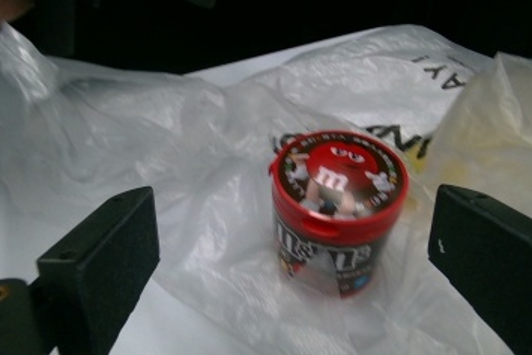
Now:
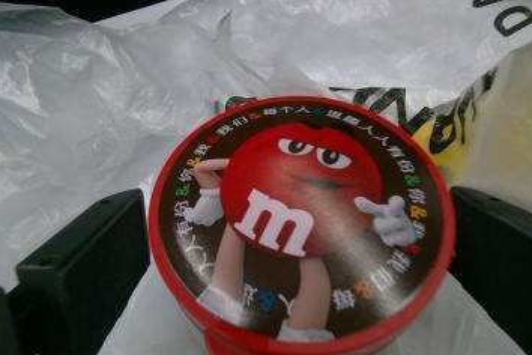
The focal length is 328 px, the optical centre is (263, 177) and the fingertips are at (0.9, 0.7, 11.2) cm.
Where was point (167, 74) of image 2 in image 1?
[246, 116]
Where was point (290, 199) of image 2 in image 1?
[337, 171]
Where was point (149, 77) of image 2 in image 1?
[235, 117]
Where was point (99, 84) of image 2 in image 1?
[211, 121]
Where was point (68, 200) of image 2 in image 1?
[182, 187]
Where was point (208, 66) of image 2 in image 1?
[269, 113]
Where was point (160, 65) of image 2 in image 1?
[243, 110]
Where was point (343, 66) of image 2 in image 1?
[360, 116]
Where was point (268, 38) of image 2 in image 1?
[310, 97]
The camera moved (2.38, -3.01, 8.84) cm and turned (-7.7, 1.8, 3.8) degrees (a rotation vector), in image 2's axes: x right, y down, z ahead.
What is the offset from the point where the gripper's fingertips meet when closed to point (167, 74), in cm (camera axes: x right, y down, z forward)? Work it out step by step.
Match in image 1: (246, 116)
Lens distortion: small
With the camera's turn undone = (246, 116) rotated by (7.7, -1.8, -3.8) degrees = (229, 70)
Disparity in x = 229 − 167 = 62 px
Pixels from centre = 229 − 263 = -34 px
Depth = (focal length × move right − pixels from centre × move ahead) ÷ disparity = (328 × 2.38 − (-34) × 8.84) ÷ 62 = (780.64 − (-300.56)) ÷ 62 = 1081.2 ÷ 62 = 17.4 cm
Right of the camera = (x − centre x) × depth ÷ focal length = (167 − 263) × 17.4 ÷ 328 = -5.1 cm
Down from the camera = (y − centre y) × depth ÷ focal length = (74 − 177) × 17.4 ÷ 328 = -5.5 cm
From the fingertips = (right, down, depth) − fingertips = (-5.1, -5.5, 17.4) − (0.9, 0.7, 11.2) = (-6.0, -6.2, 6.2) cm
If I closed now, would that point be between the fingertips? no
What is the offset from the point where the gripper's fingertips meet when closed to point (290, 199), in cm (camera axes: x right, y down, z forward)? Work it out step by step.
Match in image 1: (337, 171)
Lens distortion: small
With the camera's turn undone = (337, 171) rotated by (7.7, -1.8, -3.8) degrees = (325, 122)
Disparity in y = 122 − 199 = -77 px
Pixels from centre = 122 − 177 = -55 px
Depth = (focal length × move down − pixels from centre × move ahead) ÷ disparity = (328 × (-3.01) − (-55) × 8.84) ÷ (-77) = (-987.28 − (-486.2)) ÷ (-77) = -501.08 ÷ (-77) = 6.5 cm
Right of the camera = (x − centre x) × depth ÷ focal length = (290 − 263) × 6.5 ÷ 328 = 0.5 cm
Down from the camera = (y − centre y) × depth ÷ focal length = (199 − 177) × 6.5 ÷ 328 = 0.4 cm
From the fingertips = (right, down, depth) − fingertips = (0.5, 0.4, 6.5) − (0.9, 0.7, 11.2) = (-0.4, -0.3, -4.7) cm
If I closed now, would that point be between the fingertips? maybe
